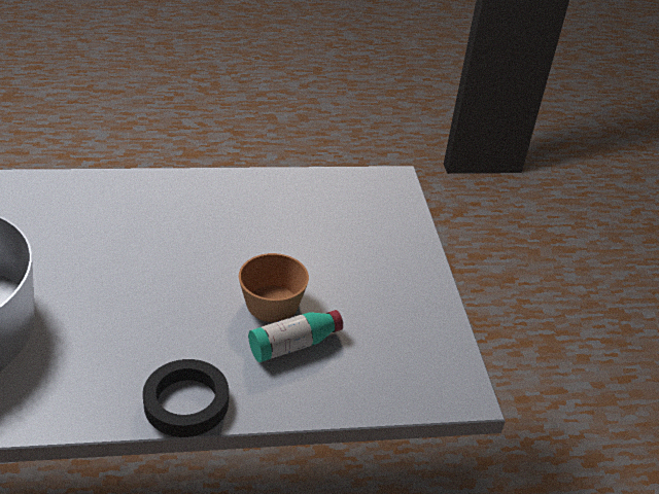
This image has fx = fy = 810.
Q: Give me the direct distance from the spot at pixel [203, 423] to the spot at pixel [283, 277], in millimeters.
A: ~292 millimetres
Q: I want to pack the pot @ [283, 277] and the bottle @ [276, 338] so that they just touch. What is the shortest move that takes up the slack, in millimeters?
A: ~21 millimetres
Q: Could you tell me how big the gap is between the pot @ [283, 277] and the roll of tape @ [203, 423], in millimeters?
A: ~117 millimetres
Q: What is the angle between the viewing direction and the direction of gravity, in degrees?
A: ~50 deg
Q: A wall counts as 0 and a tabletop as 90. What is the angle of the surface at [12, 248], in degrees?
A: ~6 deg
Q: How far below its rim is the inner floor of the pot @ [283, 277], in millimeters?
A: ~52 millimetres
